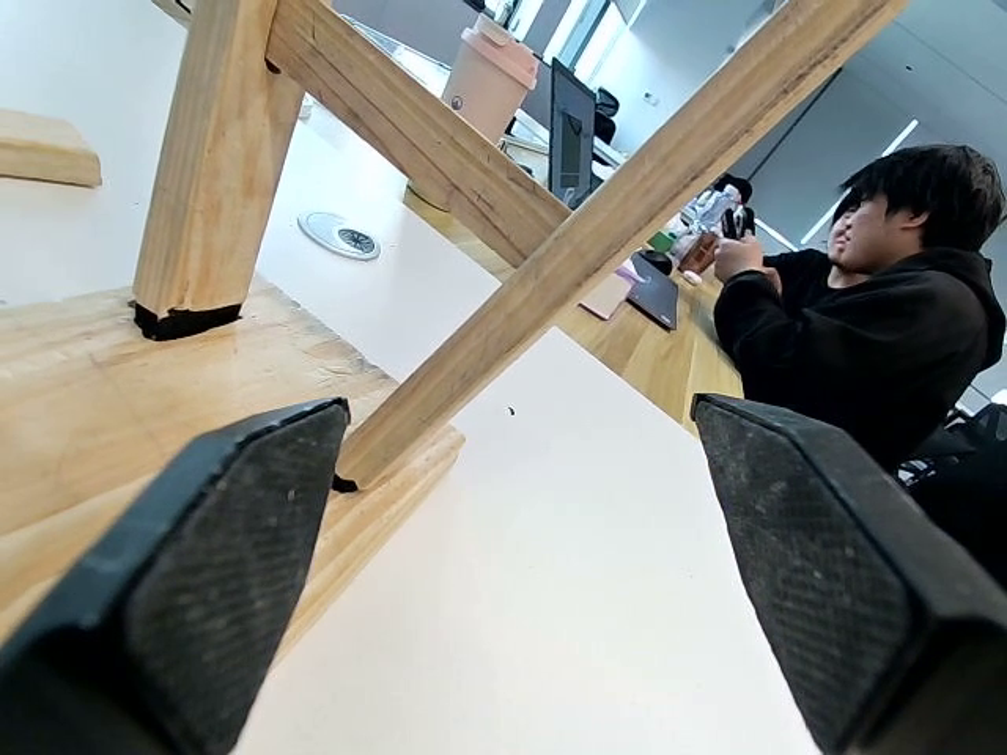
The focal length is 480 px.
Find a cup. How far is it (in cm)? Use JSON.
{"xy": [488, 73], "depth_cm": 48.7}
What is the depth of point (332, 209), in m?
0.41
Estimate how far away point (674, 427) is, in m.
0.48
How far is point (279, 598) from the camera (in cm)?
7.5
